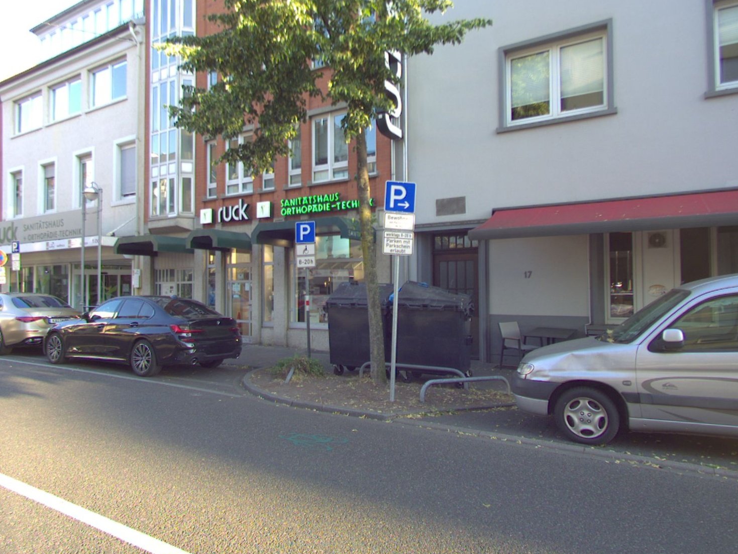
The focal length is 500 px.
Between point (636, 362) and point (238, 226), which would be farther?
point (238, 226)

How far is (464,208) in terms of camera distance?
10600mm

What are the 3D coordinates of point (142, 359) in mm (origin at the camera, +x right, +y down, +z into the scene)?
(-4022, 1429, 8581)

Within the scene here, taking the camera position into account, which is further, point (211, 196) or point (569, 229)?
point (211, 196)

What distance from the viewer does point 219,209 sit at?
45.0 feet

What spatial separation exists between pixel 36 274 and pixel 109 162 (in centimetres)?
594

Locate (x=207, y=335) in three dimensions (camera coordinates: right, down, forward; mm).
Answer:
(-2847, 993, 8592)

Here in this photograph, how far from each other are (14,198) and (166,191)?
30.5 feet

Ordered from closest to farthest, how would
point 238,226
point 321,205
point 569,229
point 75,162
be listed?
point 569,229 → point 321,205 → point 238,226 → point 75,162

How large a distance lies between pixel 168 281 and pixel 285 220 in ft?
15.9

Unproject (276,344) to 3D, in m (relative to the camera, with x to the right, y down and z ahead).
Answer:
(-2.41, 1.70, 12.78)

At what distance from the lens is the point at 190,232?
1433 cm

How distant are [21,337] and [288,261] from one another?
6380 millimetres

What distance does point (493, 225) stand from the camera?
8858 mm

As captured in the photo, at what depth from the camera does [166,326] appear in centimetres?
826

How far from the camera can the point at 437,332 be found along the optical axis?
812 cm

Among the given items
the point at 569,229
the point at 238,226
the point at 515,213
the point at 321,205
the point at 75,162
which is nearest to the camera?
the point at 569,229

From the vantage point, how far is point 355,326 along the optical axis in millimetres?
8689

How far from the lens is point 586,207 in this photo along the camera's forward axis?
9118 millimetres

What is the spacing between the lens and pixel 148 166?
50.2 feet

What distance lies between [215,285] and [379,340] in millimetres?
8895

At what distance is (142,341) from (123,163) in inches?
398

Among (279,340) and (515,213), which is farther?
(279,340)
